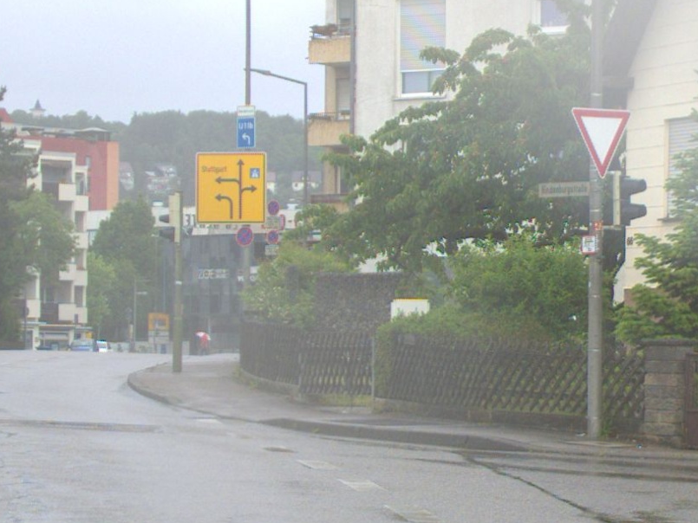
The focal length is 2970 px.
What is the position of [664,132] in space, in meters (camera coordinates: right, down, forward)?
(4.11, -1.67, 38.62)

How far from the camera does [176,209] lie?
205ft

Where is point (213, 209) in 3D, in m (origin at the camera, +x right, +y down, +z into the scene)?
(-2.84, -1.08, 62.57)

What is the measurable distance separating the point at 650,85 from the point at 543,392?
7.13 metres

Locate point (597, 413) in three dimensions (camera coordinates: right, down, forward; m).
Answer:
(2.71, 1.64, 32.35)

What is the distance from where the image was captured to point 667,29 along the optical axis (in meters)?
38.5

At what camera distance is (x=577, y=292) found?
3620cm

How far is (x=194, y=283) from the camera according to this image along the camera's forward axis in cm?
6268

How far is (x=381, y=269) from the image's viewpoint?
52.8m

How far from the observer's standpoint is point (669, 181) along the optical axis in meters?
38.6

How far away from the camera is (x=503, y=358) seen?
3363cm

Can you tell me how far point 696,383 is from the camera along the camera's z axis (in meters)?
30.9

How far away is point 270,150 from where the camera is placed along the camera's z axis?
6255 centimetres
